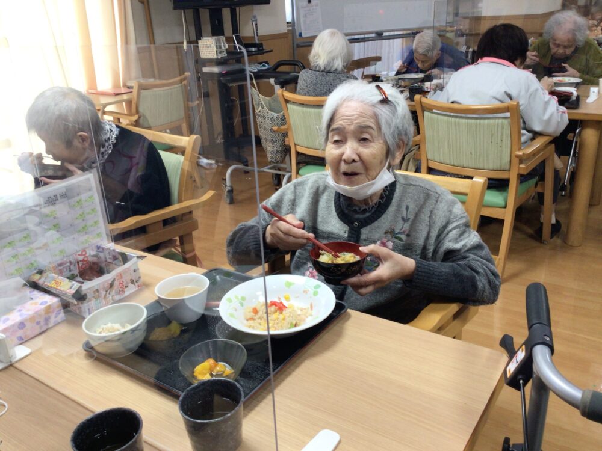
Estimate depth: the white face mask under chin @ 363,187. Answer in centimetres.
Its depth is about 165.6 cm.
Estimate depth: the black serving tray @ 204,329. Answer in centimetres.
Its depth is about 132.8 cm.
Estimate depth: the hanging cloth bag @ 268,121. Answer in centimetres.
Its depth is about 307.8 cm.
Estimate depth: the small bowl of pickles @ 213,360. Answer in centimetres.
Its depth is about 123.4 cm.
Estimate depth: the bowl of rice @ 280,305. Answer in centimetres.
Its depth is about 142.1 cm.
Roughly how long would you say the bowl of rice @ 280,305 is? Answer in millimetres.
About 220 mm.
